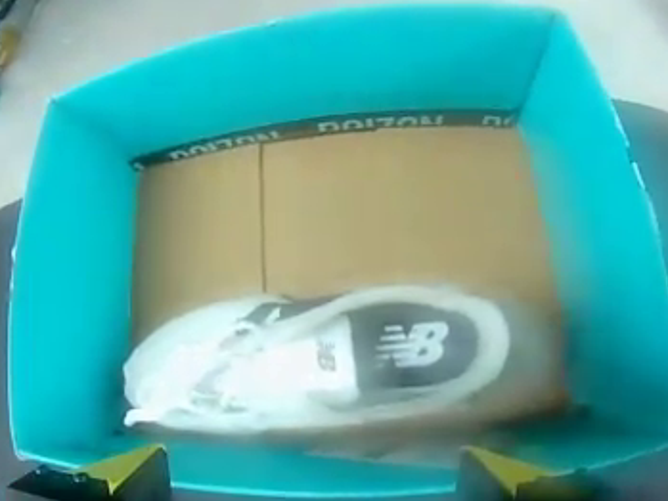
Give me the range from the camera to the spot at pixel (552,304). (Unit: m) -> 0.31
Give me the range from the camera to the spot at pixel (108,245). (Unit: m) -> 0.33
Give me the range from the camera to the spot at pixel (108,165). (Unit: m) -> 0.34
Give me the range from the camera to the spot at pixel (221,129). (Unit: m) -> 0.36
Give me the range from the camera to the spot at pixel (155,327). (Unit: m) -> 0.35
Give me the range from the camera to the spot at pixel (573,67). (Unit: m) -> 0.22
